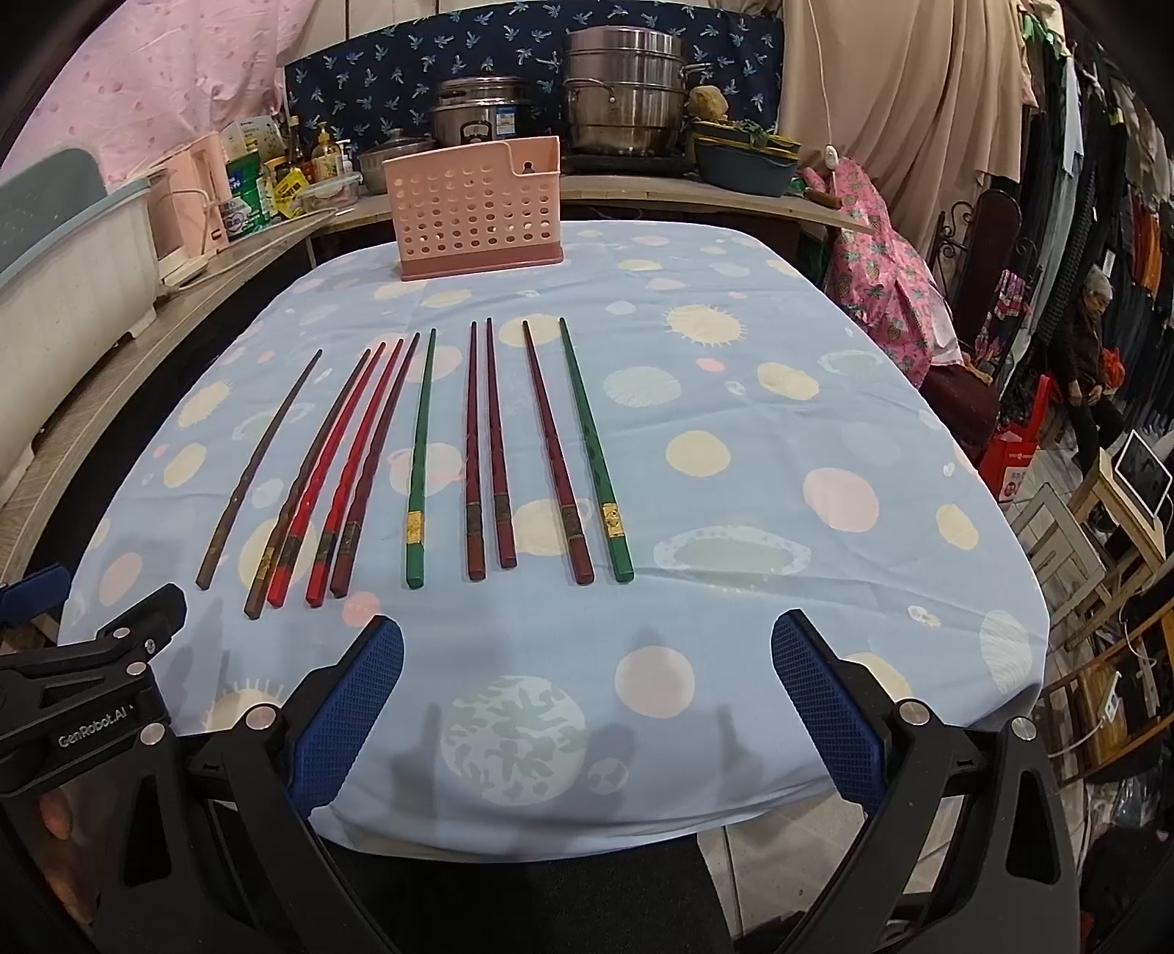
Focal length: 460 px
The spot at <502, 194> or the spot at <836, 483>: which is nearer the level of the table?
spot at <836, 483>

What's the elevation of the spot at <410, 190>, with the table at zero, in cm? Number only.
10.4

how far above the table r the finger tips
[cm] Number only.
4.4

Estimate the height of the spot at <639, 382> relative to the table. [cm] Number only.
0.0

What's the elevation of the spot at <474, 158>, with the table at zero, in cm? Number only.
12.8

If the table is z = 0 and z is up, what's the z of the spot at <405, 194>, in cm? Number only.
9.9

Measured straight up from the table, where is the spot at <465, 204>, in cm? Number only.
7.8

